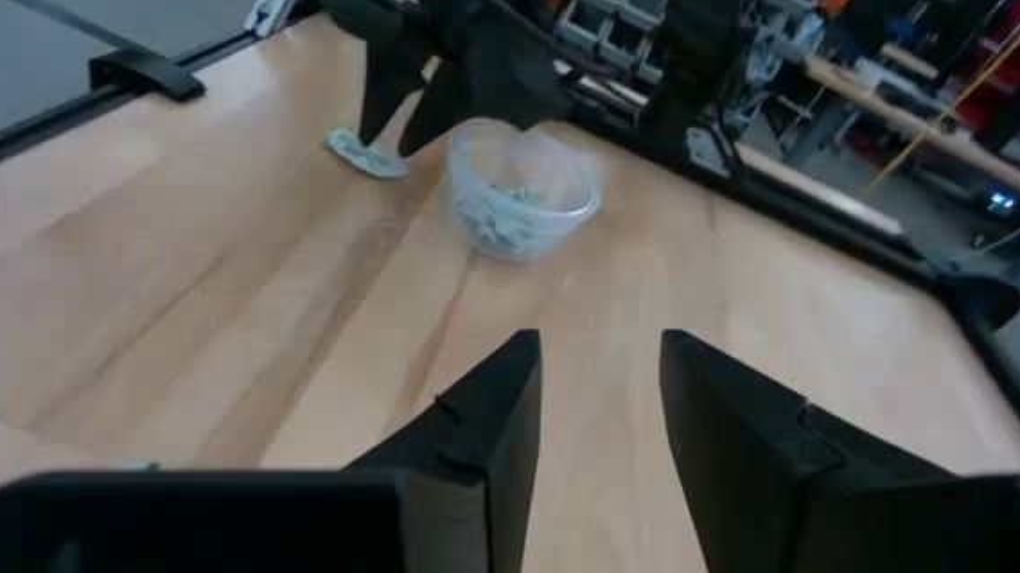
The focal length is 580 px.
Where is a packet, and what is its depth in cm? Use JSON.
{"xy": [369, 155], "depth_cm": 40.5}
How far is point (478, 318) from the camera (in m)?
0.333
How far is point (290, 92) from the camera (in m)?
0.432
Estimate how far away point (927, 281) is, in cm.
63.5
